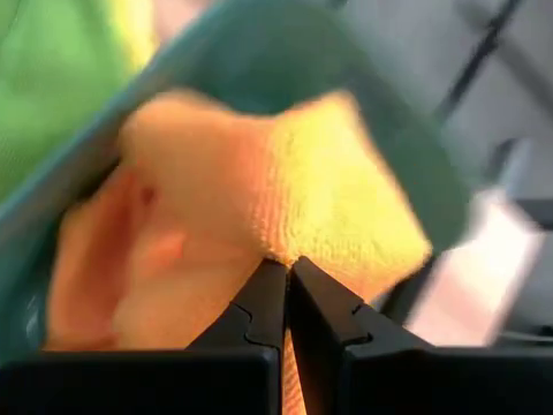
- Compared with the spot at (544, 67), is the orange towel at pixel (271, 197) closer to the camera? Return a boolean.
- true
- For the spot at (264, 156) and the spot at (90, 338), whose distance to the camera is larger? Use a full sentence.
- For the spot at (264, 156) versus the spot at (90, 338), the deeper object is the spot at (90, 338).
- Straight-line distance, the spot at (409, 69) to the orange towel at pixel (271, 197)? Round it. Use a full sentence.
- Going straight from the spot at (409, 69) to the orange towel at pixel (271, 197) covers 1.70 meters.
- Work out how far the spot at (409, 69) is from the camera's viewpoint. Round it. Use a full sentence.
- The spot at (409, 69) is at a depth of 1.60 meters.
- From the camera's point of view, is the spot at (349, 65) more than 0.5 meters away? Return a boolean.
- false
- Is the separation between the spot at (19, 144) and the camera under 0.34 meters? Return a boolean.
- true
